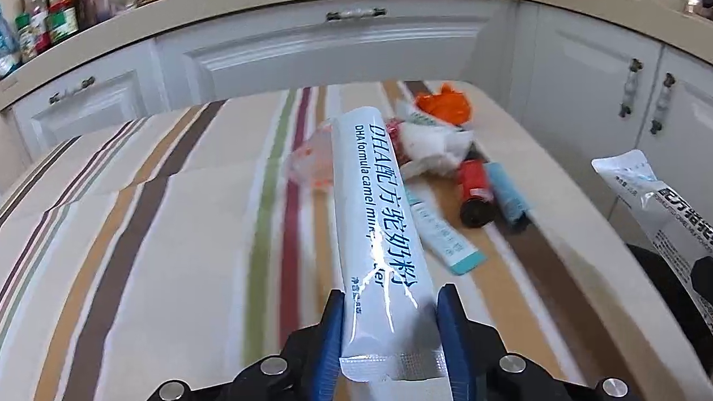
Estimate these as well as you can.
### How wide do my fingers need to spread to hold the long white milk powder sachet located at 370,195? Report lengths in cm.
3 centimetres

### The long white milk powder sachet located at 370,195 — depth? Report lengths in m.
0.14 metres

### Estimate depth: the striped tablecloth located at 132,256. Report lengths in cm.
20 centimetres

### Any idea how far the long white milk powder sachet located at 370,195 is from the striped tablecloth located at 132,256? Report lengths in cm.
19 centimetres

